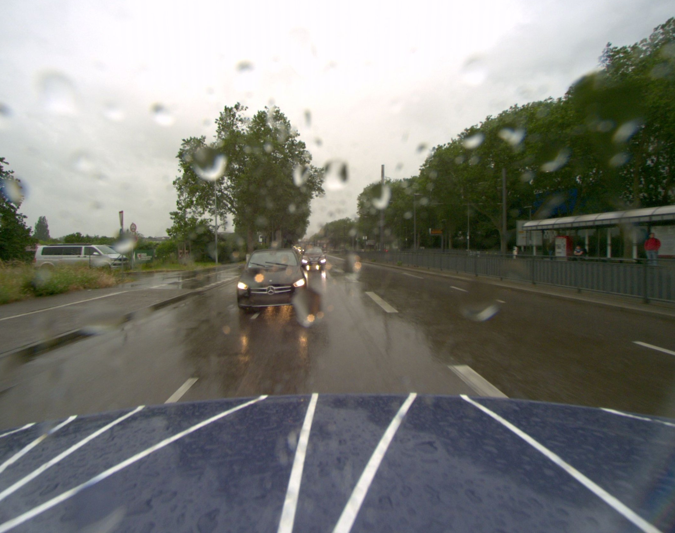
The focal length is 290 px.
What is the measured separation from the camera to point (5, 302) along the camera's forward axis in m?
6.93

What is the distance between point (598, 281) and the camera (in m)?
7.64

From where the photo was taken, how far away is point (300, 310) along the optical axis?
7579 mm

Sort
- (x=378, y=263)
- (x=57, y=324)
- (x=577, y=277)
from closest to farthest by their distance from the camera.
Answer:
(x=57, y=324) → (x=577, y=277) → (x=378, y=263)

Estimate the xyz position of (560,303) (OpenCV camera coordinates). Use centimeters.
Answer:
(567, 93, 801)

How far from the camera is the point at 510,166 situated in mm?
33363

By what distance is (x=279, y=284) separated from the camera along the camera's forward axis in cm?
679

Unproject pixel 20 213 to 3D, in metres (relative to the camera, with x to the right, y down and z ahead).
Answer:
(-36.74, -6.07, 30.44)

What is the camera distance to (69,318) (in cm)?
640

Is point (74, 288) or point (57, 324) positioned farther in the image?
point (74, 288)

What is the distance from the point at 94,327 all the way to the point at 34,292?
14.3ft

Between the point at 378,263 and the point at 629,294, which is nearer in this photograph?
the point at 629,294

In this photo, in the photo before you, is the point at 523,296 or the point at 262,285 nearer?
the point at 262,285

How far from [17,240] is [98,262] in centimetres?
2437

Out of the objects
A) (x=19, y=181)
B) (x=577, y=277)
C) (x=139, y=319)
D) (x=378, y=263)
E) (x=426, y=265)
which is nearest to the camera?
(x=139, y=319)

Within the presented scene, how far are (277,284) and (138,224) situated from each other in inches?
682

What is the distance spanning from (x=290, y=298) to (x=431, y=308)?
373cm

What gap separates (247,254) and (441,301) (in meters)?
29.3

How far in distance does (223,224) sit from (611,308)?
34.4m

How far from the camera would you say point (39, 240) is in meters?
35.6

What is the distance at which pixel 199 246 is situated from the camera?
30393 mm

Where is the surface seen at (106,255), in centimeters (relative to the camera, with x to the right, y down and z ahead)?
(-1472, -70, 1726)

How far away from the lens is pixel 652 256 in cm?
1688
